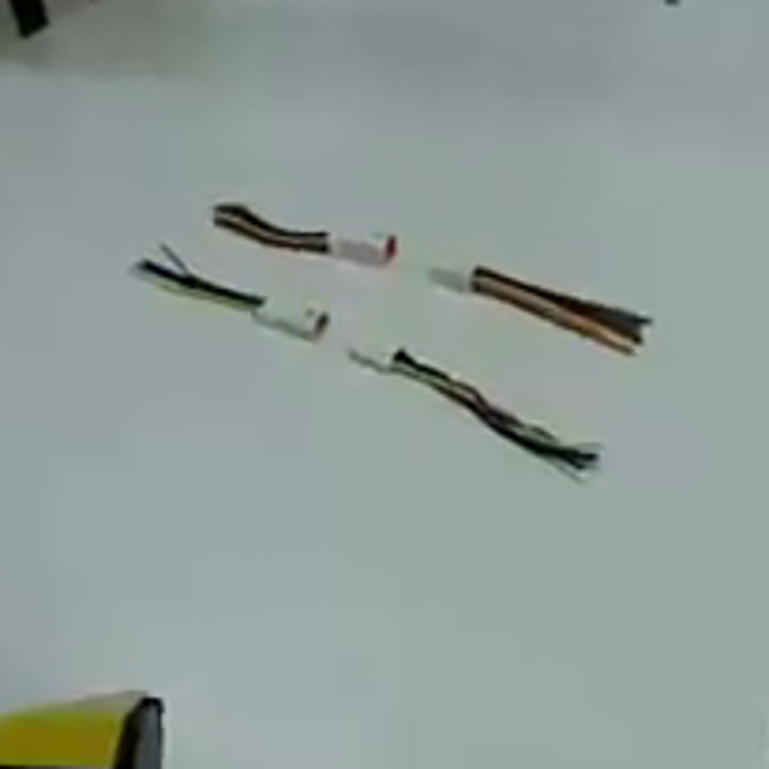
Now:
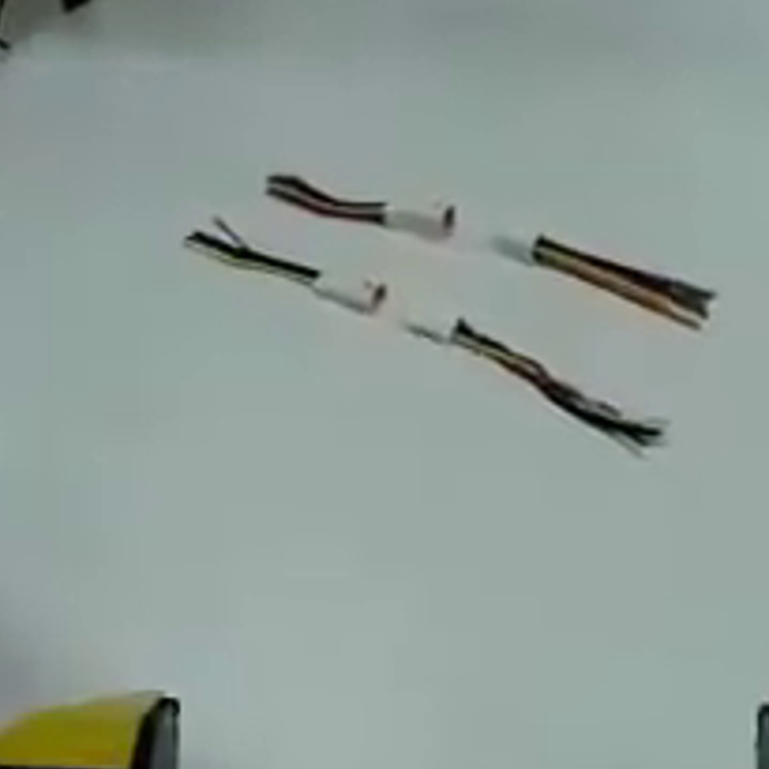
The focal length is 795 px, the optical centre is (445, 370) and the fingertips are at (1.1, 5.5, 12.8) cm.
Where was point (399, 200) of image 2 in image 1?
[341, 230]
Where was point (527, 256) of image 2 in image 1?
[466, 285]
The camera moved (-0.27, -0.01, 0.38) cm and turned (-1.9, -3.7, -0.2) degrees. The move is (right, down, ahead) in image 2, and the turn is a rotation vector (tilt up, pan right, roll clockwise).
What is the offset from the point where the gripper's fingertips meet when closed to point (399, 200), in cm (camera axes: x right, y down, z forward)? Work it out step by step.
Same point in image 1: (341, 230)
Lens distortion: small
Without the rotation = (341, 230) rotated by (1.9, 3.7, 0.2) degrees = (393, 203)
Parallax in x = 393 - 399 = -6 px, too small to triangulate
Depth: about 32.4 cm
Right of the camera: about -1.9 cm
Down from the camera: about -7.1 cm
From the fingertips = (right, down, depth) - fingertips = (-1.9, -7.1, 32.4) - (1.1, 5.5, 12.8) = (-3.0, -12.6, 19.6) cm
Between the fingers? no
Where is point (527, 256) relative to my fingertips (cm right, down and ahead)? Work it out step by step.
Same point in image 1: (466, 285)
Lens distortion: small
Without the rotation = (466, 285) rotated by (1.9, 3.7, 0.2) degrees = (518, 258)
Parallax in x = 518 - 527 = -9 px, too small to triangulate
Depth: about 29.0 cm
Right of the camera = (x - centre x) * depth / focal length = (527 - 445) * 29.0 / 795 = 3.0 cm
Down from the camera = (y - centre y) * depth / focal length = (256 - 370) * 29.0 / 795 = -4.2 cm
From the fingertips = (right, down, depth) - fingertips = (3.0, -4.2, 29.0) - (1.1, 5.5, 12.8) = (1.9, -9.7, 16.2) cm
Between the fingers? no
